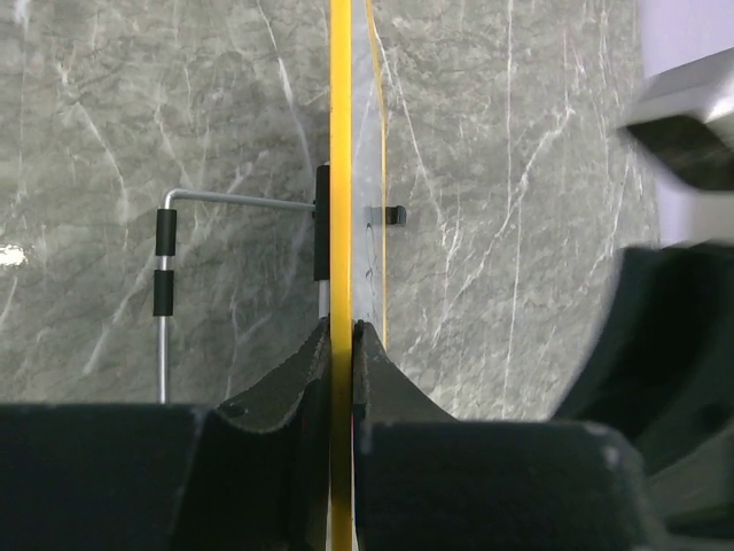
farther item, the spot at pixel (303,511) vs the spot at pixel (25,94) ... spot at pixel (25,94)
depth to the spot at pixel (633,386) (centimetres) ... 15.0
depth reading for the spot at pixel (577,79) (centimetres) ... 55.5
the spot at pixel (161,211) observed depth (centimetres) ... 25.6
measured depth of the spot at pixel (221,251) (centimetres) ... 27.8
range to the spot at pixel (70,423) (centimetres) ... 3.4
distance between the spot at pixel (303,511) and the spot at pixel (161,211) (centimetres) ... 22.9
